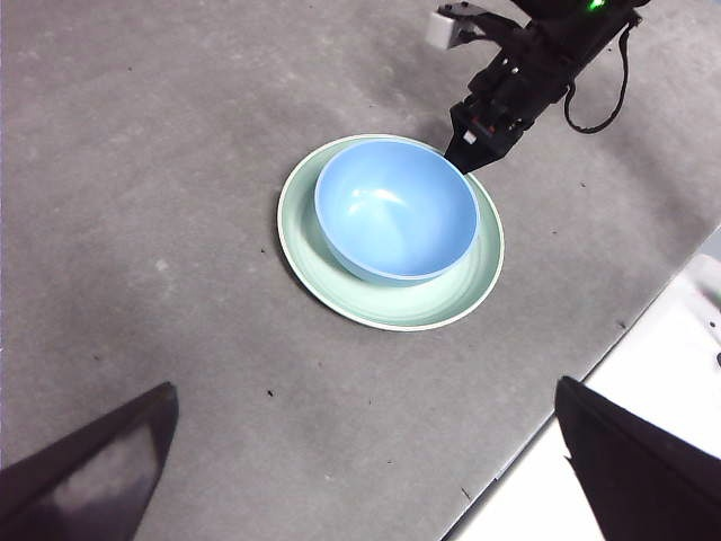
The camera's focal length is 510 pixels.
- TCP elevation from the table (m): 0.26
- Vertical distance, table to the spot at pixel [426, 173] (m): 0.04
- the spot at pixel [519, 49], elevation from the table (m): 0.15
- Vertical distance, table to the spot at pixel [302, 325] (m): 0.00
